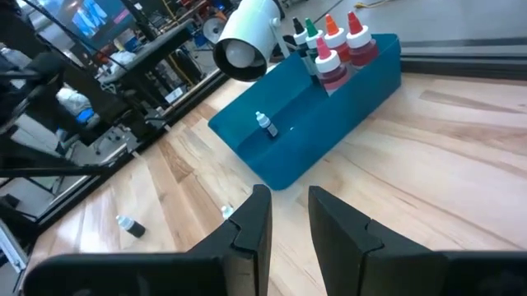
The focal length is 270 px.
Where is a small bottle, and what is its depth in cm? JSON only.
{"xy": [361, 42], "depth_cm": 32.2}
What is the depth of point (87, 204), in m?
0.645
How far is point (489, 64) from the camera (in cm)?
29.1
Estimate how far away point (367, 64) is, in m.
0.319
